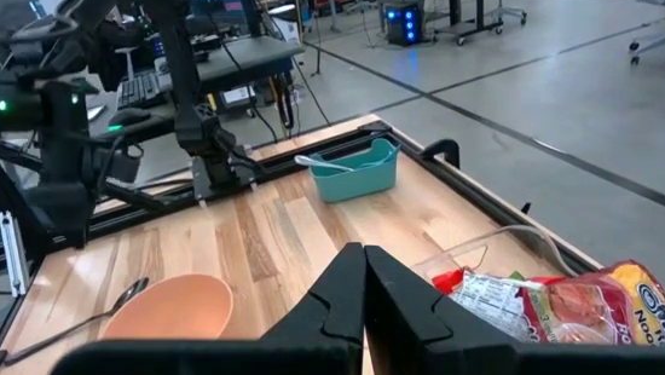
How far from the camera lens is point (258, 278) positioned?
0.570m

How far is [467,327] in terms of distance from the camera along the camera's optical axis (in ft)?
0.202

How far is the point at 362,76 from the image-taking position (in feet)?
14.100

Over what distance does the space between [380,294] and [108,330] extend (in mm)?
459

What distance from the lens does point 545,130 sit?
2.600 m

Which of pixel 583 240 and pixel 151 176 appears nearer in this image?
pixel 583 240

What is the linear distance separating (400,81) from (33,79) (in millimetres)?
3770

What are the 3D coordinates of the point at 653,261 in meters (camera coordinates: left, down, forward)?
(-1.270, 0.294, 1.544)

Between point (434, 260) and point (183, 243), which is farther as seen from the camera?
point (183, 243)

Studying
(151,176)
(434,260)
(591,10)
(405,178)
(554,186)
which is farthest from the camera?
(591,10)

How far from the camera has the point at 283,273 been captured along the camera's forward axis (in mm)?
567

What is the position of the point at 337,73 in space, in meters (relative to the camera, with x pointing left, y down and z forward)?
(-0.063, -1.330, 4.598)

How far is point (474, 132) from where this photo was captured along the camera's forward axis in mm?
2751

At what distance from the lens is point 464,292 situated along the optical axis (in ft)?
1.153

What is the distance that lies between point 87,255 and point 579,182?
2216 mm

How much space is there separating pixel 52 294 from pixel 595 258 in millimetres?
1834

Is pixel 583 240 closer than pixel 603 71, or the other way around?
pixel 583 240

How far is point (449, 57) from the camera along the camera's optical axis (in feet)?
14.274

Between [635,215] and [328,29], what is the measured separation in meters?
5.421

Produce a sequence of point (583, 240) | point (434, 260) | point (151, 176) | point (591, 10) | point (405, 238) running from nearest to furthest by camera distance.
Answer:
point (434, 260) < point (405, 238) < point (583, 240) < point (151, 176) < point (591, 10)

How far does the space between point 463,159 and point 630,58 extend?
6.889 ft

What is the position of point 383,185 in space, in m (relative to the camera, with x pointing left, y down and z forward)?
(-0.091, -0.003, 0.698)

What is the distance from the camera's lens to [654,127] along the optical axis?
2.388m
